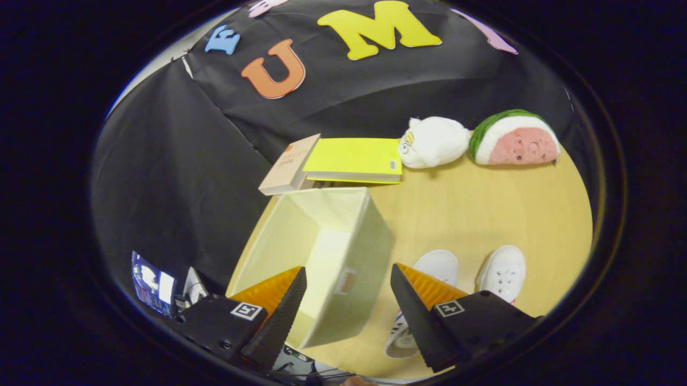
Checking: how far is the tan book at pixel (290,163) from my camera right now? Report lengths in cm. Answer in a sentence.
In this image, the depth of the tan book at pixel (290,163) is roughly 52.2 centimetres.
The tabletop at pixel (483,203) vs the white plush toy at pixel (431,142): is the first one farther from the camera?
No.
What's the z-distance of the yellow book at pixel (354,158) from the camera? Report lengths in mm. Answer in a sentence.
The distance between the lens and the yellow book at pixel (354,158) is 455 millimetres.
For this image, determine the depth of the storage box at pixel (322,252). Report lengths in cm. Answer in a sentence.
The distance from the camera to the storage box at pixel (322,252) is 38.4 centimetres.
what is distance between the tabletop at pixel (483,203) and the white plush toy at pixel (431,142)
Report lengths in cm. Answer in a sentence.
The distance from the tabletop at pixel (483,203) to the white plush toy at pixel (431,142) is 19.9 centimetres.
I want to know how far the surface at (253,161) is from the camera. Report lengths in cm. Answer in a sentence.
Measured from the camera, the surface at (253,161) is 85.9 centimetres away.
